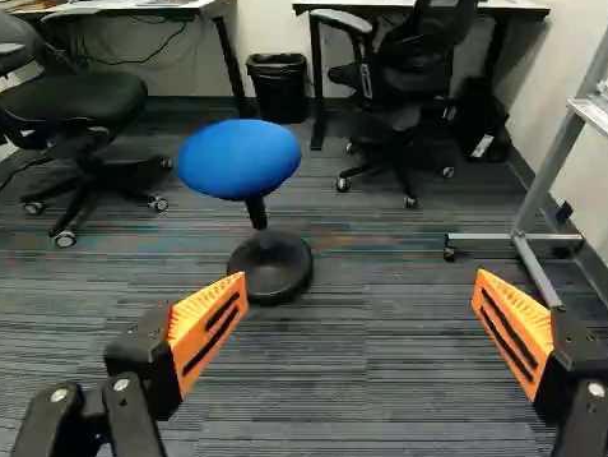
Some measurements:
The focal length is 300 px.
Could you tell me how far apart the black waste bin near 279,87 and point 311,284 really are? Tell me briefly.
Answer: The distance is about 1.40 meters.
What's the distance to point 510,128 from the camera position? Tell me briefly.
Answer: 1.61 meters from the camera.
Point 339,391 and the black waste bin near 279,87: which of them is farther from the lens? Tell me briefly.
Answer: The farther one is the black waste bin near 279,87.
